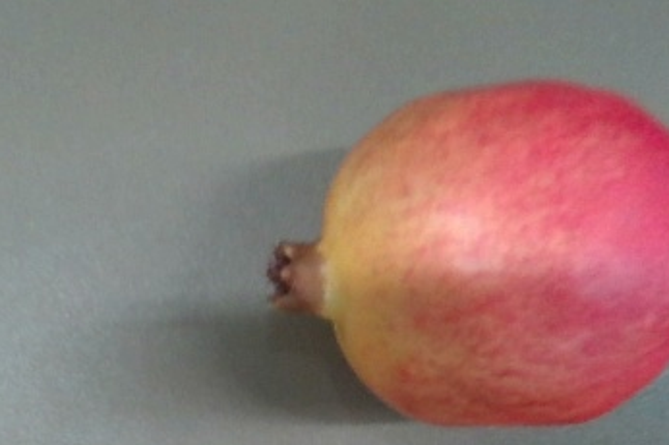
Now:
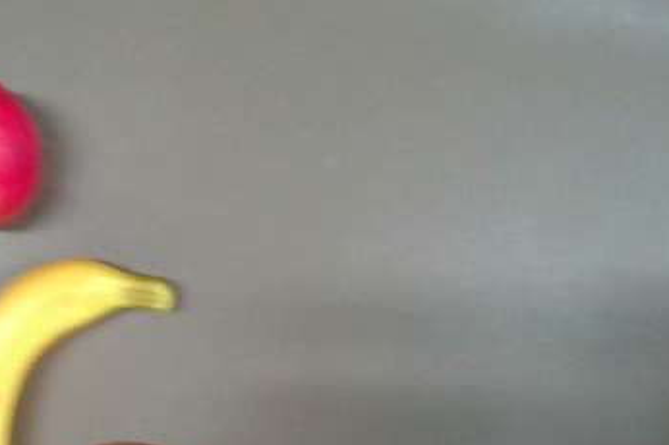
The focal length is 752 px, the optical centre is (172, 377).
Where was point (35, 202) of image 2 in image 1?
hidden
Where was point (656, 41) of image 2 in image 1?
out of view
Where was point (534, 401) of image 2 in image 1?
out of view
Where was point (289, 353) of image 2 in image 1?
out of view
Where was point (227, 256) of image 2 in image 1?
out of view
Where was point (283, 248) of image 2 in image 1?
out of view
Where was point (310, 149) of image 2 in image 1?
out of view
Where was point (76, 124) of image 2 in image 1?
hidden
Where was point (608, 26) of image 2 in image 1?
out of view
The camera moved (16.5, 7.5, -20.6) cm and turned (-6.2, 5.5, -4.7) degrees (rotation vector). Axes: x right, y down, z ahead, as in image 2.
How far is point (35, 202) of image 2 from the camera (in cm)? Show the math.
In image 1: hidden, so can't triangulate
Depth ≈ 41.2 cm
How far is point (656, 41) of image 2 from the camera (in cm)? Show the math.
In image 1: out of view, so can't triangulate
Depth ≈ 41.0 cm
